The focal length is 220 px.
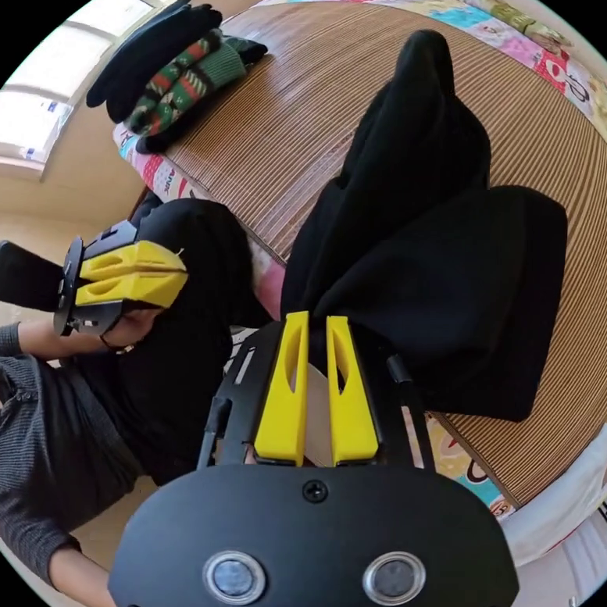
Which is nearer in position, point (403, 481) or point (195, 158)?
point (403, 481)

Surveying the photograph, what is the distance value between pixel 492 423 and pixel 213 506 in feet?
1.125

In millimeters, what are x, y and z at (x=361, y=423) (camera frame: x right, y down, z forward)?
(18, 38, 62)

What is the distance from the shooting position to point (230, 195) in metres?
0.344

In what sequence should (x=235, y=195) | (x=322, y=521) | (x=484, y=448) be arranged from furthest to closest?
1. (x=235, y=195)
2. (x=484, y=448)
3. (x=322, y=521)

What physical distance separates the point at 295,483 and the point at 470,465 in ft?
1.140

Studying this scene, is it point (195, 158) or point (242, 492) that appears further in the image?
point (195, 158)

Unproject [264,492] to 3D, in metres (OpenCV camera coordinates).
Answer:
(-0.010, 0.045, 0.040)

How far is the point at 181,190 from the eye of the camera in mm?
392

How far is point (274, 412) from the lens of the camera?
68mm

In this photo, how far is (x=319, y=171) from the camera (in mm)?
299

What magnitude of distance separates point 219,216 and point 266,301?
0.476ft

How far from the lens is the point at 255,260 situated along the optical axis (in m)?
0.331

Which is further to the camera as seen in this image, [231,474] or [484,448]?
[484,448]

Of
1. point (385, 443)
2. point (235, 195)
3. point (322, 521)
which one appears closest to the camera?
point (322, 521)

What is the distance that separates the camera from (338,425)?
62 mm

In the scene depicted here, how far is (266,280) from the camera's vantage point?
32.8 centimetres

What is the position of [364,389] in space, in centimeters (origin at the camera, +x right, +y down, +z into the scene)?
(2.2, 3.1, 7.5)

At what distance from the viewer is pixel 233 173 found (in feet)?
1.131

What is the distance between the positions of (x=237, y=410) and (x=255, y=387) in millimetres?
11

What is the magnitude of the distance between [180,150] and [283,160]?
296 millimetres

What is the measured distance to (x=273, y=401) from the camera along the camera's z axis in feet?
0.236

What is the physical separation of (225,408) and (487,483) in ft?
1.348
